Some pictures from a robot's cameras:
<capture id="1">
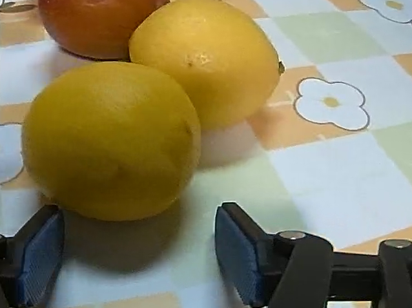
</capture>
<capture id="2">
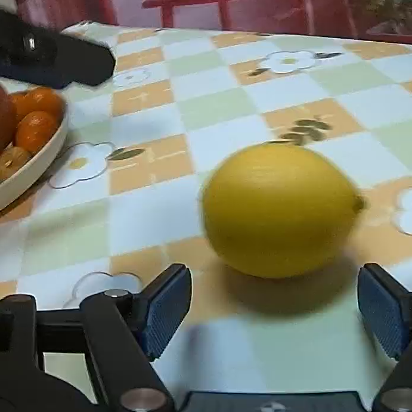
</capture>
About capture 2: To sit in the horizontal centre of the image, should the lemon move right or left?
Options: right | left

left

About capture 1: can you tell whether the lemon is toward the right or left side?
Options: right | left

left

